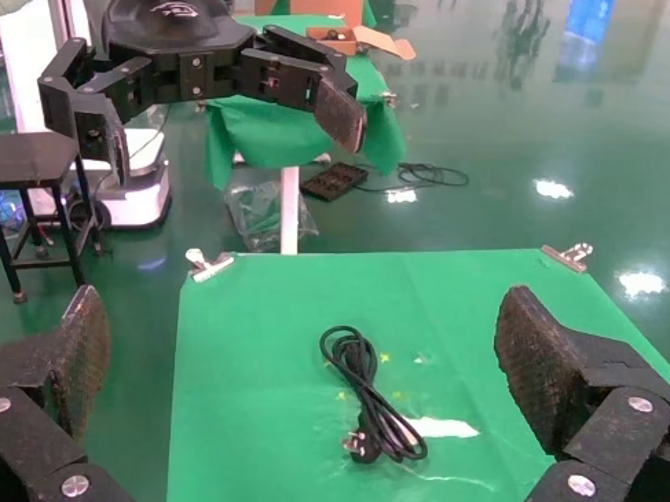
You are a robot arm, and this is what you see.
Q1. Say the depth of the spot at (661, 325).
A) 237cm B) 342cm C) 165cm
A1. C

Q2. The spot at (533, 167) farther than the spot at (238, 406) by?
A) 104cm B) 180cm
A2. B

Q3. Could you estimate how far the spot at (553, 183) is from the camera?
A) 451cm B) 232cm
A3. B

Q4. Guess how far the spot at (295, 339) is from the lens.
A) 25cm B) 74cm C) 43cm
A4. B

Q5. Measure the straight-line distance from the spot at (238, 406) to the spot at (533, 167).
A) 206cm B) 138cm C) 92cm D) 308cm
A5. A

